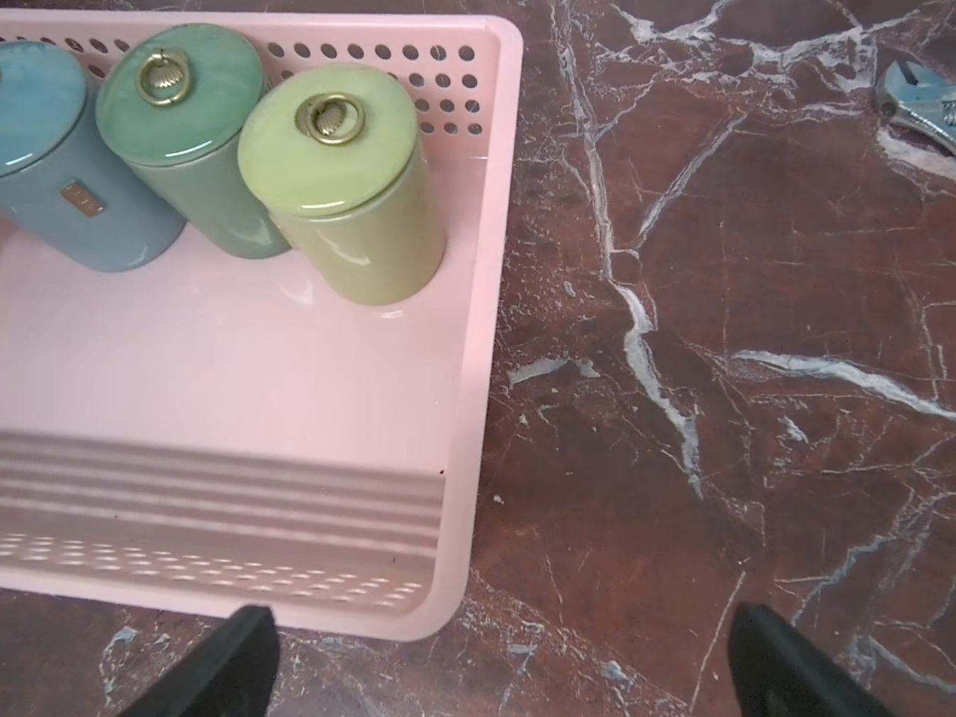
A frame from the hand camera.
Question: Would shoving the blue canister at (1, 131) leftward bring it closer to the middle of the picture?
Answer: no

Question: To centre the blue canister in the photo, should the blue canister be slid left or right, as seen from the camera?
Answer: right

